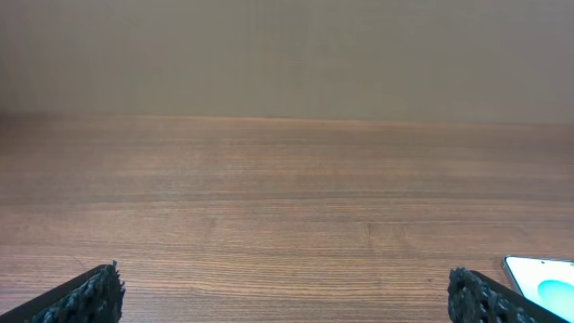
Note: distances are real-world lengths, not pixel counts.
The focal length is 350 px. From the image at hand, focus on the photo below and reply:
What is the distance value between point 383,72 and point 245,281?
42.3cm

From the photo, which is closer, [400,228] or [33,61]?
[400,228]

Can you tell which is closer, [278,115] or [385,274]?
[385,274]

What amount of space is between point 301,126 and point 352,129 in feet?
0.282

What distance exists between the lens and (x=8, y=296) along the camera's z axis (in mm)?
298

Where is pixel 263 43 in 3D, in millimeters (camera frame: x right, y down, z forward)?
(-38, -190, 569)

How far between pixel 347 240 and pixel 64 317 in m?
0.312

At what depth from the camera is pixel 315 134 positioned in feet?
1.883

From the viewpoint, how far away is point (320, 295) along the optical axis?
11.86 inches

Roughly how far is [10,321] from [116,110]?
25.15 inches

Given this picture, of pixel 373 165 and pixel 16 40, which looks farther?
pixel 16 40

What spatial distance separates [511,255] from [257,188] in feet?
0.931

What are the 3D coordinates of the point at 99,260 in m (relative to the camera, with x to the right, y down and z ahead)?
(-0.178, 0.094, 0.334)

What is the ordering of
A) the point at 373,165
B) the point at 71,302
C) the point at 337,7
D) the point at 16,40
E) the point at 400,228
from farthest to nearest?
1. the point at 16,40
2. the point at 337,7
3. the point at 373,165
4. the point at 400,228
5. the point at 71,302

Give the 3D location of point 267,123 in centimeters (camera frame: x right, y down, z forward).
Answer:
(-3.3, -6.7, 61.0)

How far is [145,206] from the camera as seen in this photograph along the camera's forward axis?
407 millimetres

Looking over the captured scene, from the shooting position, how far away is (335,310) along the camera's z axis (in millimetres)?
287

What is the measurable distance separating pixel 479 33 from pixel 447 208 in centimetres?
31.8

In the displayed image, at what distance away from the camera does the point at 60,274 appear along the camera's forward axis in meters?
0.318

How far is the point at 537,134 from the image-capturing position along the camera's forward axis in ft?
1.913

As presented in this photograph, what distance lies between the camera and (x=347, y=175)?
47.0 cm

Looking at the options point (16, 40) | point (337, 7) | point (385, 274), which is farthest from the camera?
point (16, 40)

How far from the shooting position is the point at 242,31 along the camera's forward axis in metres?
0.560
